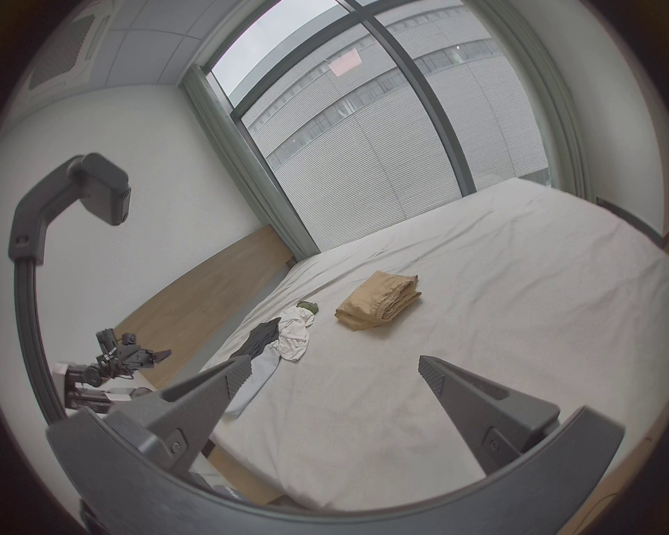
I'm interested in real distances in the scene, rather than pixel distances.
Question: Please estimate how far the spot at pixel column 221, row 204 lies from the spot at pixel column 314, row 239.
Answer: 0.90 m

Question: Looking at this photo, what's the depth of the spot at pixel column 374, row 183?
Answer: 1.33 m

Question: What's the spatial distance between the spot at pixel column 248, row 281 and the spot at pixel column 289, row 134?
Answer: 1.28 m

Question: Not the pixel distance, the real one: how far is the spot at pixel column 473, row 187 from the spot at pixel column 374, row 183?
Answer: 0.73 m

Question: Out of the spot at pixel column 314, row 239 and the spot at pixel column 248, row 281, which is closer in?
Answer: the spot at pixel column 248, row 281

